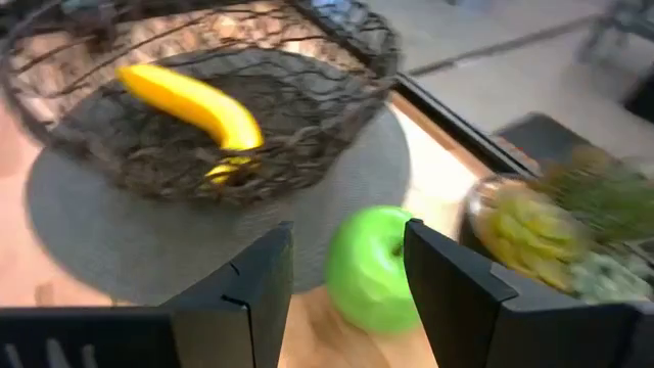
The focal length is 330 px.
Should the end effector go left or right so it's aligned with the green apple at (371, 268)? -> right
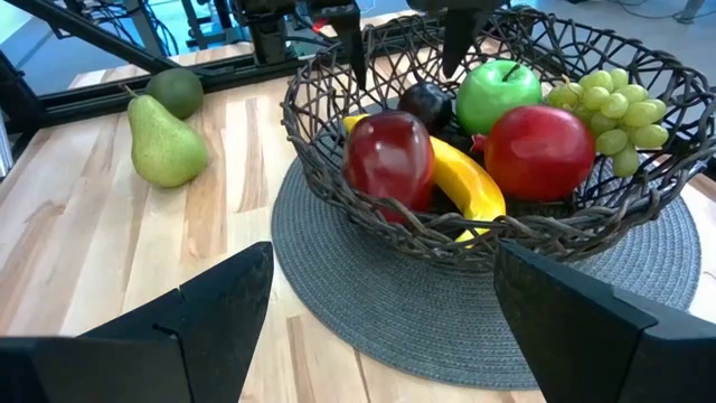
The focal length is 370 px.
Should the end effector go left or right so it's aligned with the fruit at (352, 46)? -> left
